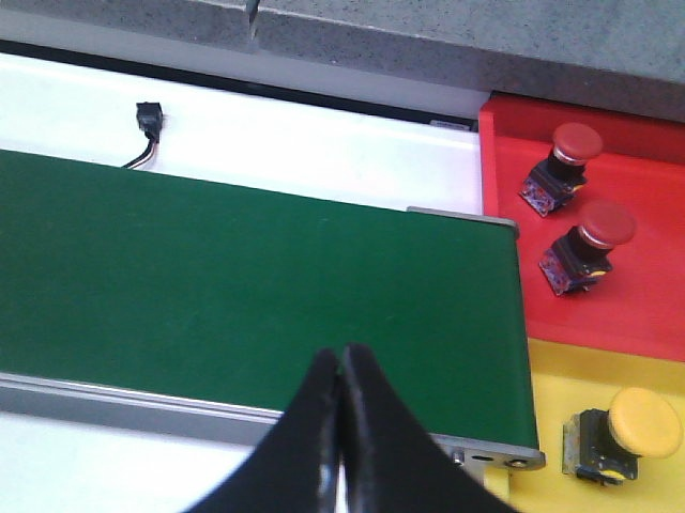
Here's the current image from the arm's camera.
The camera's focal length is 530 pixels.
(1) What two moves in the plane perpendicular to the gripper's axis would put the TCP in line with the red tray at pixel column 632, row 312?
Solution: Right: 8.7 in, down: 4.8 in.
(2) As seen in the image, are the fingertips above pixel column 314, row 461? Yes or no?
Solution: Yes.
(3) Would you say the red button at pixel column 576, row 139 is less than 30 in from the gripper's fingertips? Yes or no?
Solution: Yes.
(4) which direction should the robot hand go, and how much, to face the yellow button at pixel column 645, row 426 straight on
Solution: Right: 6.2 in, down: 4.6 in.
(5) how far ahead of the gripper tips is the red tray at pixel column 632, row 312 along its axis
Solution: 10.6 in.
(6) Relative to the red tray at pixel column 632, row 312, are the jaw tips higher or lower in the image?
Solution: Lower.
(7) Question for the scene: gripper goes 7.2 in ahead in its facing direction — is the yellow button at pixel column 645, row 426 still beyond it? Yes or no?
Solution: No.
